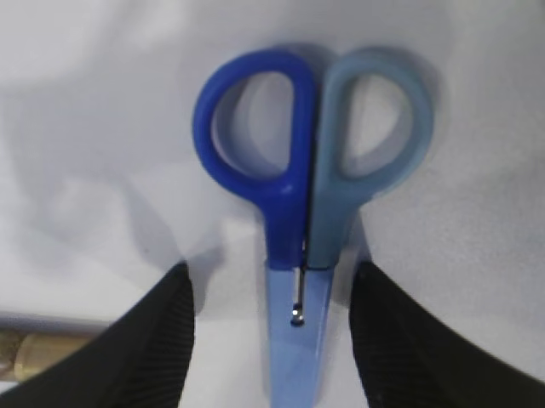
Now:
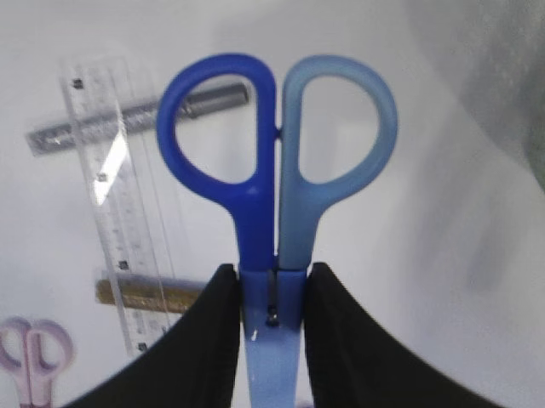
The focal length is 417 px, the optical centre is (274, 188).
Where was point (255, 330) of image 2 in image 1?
moved
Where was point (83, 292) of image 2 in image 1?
out of view
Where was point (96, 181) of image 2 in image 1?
out of view
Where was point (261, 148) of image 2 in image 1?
moved
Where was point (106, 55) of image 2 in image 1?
out of view
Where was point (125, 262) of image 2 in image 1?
out of view
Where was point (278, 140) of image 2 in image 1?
moved
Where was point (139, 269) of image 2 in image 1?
out of view
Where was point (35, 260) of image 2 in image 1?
out of view
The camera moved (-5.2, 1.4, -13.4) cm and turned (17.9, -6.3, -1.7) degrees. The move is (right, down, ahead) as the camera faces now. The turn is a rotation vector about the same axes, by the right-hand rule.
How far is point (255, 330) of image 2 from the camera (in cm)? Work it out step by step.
Same point in image 1: it moved, so can't triangulate
Estimated depth: about 12.3 cm
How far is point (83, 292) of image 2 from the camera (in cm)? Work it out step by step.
Same point in image 1: out of view, so can't triangulate
Estimated depth: about 26.5 cm
